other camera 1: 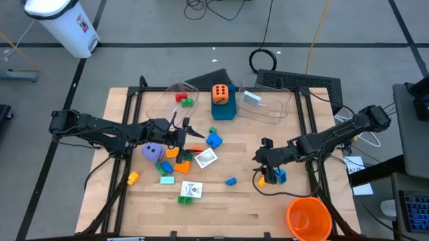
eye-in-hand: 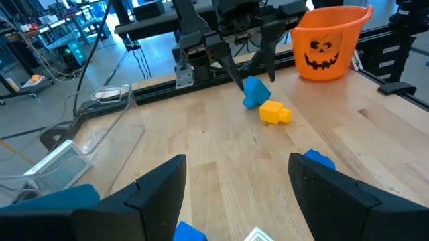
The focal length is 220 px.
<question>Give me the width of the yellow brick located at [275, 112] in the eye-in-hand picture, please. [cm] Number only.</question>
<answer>5.9</answer>
